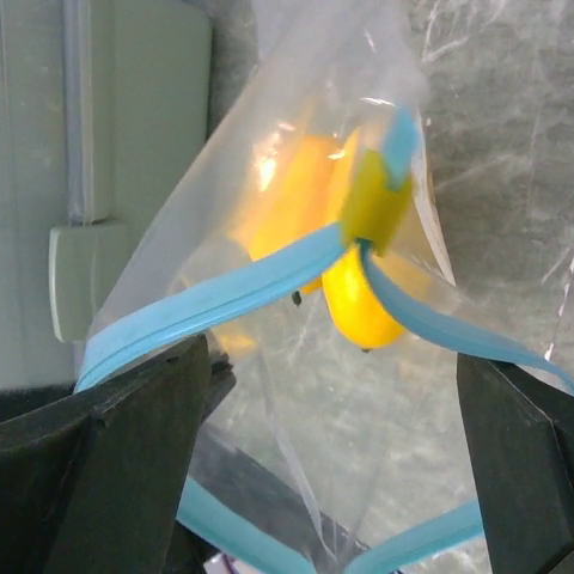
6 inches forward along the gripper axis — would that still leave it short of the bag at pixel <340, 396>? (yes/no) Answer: no
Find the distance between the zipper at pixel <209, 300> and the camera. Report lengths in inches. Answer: 4.8 inches
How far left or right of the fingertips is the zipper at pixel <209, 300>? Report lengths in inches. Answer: 1.1 inches to the left
